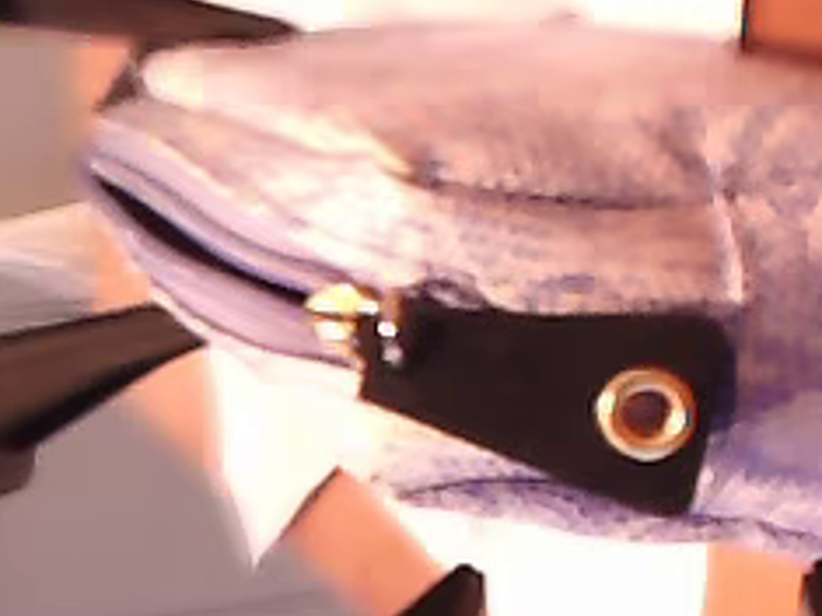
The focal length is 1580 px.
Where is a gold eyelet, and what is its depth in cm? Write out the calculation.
Location: (617, 414)
Opposite edges: (596, 414), (694, 414)
Size in pixels = 694 - 596 = 98 px
Real size ~ 1.0 cm
Distance = focal length * real size / size in pixels = 1580 * 1.0 / 98 = 16.1 cm
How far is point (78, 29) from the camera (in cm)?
26.9
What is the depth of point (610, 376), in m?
0.163
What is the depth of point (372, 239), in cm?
17.3
